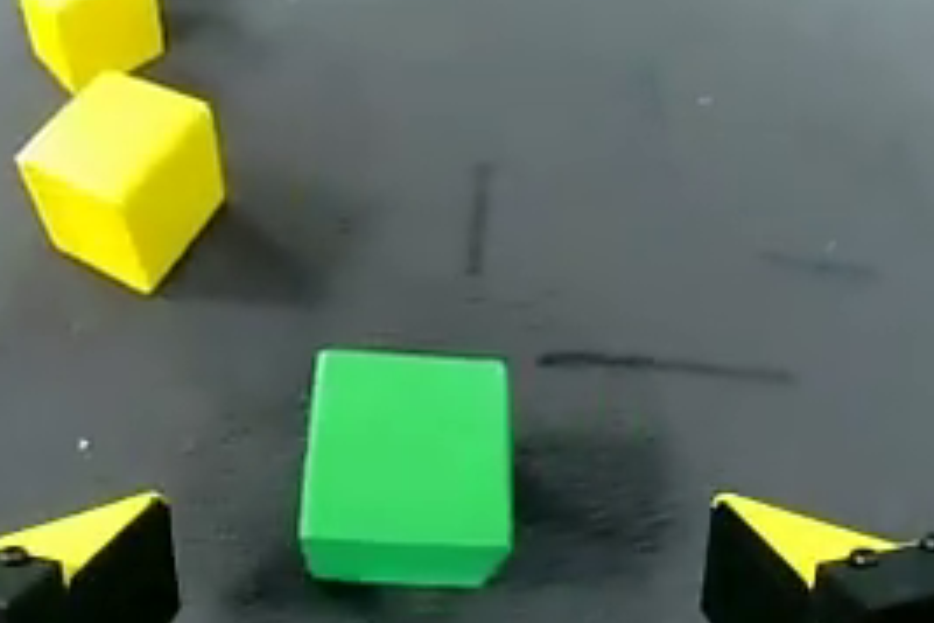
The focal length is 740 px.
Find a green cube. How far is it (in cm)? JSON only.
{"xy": [411, 449], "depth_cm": 10.5}
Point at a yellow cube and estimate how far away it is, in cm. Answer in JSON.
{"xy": [120, 169], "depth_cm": 12.8}
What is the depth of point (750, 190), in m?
0.19
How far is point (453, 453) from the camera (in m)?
0.10
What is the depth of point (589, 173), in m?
0.18
